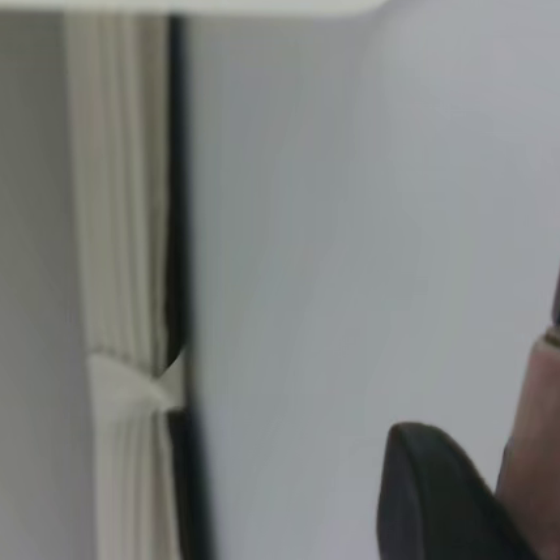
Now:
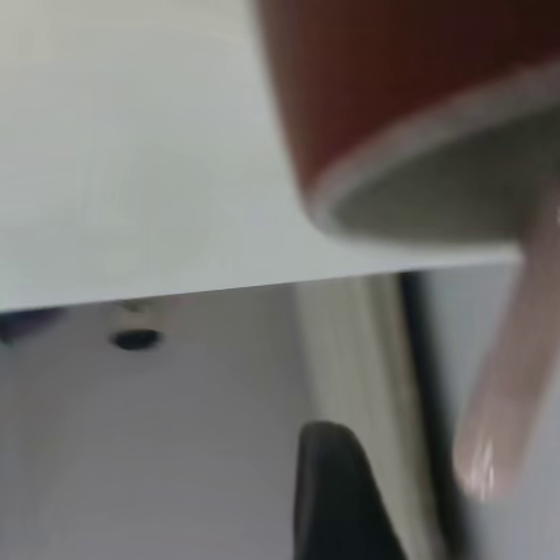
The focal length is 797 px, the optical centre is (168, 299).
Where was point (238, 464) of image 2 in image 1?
out of view
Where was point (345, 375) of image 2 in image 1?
[103, 170]
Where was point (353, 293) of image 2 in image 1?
[117, 86]
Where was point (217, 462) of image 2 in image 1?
out of view
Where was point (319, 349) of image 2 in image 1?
[80, 144]
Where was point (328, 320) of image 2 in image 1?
[91, 114]
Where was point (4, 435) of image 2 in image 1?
out of view
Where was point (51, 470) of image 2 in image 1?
out of view
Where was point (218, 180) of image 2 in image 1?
out of view
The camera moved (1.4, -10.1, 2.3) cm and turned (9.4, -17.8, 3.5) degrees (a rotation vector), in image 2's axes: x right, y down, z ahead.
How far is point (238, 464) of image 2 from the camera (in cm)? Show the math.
Same point in image 1: out of view, so can't triangulate
Depth ~ 129.8 cm
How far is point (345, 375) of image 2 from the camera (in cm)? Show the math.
Same point in image 1: (103, 170)
Lens distortion: small
With the camera's turn undone = (103, 170) rotated by (-9.4, 17.8, -3.5) degrees = (350, 298)
Disparity in y = 298 - 375 = -77 px
Pixels from centre = 298 - 299 = -1 px
Depth = (focal length * move down - pixels from centre * move ahead) / disparity = (797 * (-10.1) - (-1) * 2.3) / (-77) = (-8049.7 - (-2.3)) / (-77) = -8047.4 / (-77) = 104.5 cm
